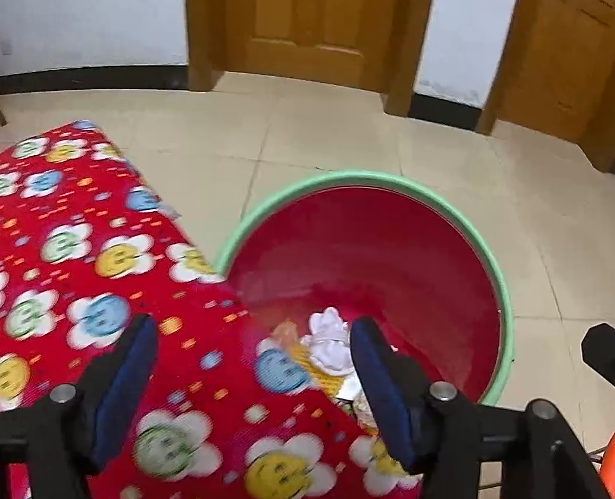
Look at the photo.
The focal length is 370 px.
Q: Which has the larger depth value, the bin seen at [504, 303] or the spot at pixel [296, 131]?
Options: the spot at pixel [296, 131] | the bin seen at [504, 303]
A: the spot at pixel [296, 131]
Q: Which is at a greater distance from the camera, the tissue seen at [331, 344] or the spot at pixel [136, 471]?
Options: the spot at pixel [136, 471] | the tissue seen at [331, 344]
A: the tissue seen at [331, 344]
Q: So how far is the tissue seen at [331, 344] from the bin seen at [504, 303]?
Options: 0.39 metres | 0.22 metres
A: 0.22 metres
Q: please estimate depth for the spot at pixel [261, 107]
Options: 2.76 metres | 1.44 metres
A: 1.44 metres
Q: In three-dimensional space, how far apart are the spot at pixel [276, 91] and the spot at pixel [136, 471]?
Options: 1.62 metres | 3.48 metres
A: 1.62 metres
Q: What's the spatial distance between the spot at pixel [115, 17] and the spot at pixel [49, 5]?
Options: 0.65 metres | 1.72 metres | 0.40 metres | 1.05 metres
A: 0.40 metres
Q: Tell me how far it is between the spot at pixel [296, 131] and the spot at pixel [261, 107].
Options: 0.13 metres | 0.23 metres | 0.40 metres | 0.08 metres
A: 0.23 metres
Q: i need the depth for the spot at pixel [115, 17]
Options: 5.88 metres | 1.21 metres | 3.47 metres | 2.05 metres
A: 1.21 metres
